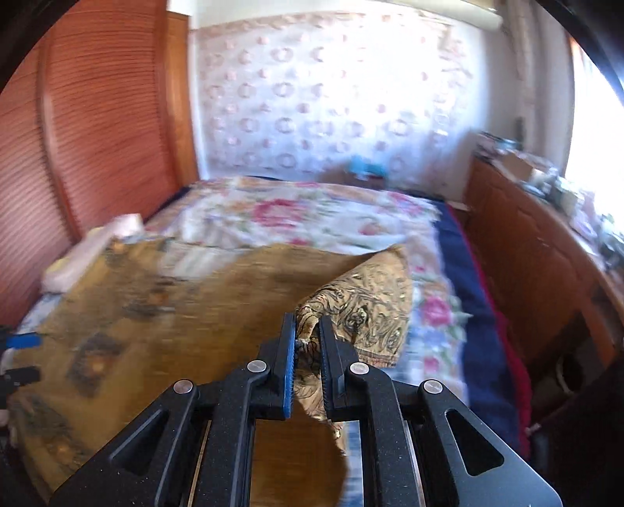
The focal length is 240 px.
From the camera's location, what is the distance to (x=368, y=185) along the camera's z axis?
167.4 cm

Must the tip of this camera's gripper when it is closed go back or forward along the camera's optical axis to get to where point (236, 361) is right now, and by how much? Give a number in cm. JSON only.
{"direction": "forward", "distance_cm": 9.1}

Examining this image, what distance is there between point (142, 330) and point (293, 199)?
1.027 meters

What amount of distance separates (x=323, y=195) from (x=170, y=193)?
0.877 metres

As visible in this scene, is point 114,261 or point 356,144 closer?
point 114,261

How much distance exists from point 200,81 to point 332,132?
133.1cm

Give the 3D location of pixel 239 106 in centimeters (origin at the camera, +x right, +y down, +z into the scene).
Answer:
(-57.4, -131.2, 171.3)

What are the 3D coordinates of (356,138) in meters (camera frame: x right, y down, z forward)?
(0.406, -0.955, 1.718)

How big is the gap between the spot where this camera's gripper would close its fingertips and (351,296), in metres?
0.039

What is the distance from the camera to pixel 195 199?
1.163 metres

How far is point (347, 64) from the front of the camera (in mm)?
1355

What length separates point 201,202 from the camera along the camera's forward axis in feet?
3.741

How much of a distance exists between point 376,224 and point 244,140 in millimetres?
1537

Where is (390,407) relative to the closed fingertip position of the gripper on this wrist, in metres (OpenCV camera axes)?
(0.022, 0.005, -0.075)

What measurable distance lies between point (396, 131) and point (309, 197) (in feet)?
3.433

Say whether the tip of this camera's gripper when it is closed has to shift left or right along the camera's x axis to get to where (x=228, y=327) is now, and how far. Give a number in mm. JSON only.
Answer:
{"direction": "left", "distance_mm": 89}

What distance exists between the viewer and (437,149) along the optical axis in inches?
61.65

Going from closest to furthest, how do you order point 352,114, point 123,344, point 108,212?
point 123,344
point 108,212
point 352,114

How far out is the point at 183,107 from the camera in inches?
64.38

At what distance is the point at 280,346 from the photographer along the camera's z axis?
0.090 m

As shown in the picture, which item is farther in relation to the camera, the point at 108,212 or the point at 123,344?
the point at 108,212

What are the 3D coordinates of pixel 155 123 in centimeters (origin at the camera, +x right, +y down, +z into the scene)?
(-79.0, -71.2, 93.0)

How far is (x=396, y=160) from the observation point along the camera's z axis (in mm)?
1723

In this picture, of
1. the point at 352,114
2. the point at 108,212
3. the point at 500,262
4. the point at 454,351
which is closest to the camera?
the point at 454,351

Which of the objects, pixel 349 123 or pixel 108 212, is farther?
pixel 349 123

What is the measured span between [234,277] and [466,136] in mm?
2063

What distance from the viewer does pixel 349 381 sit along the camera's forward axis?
0.071 metres
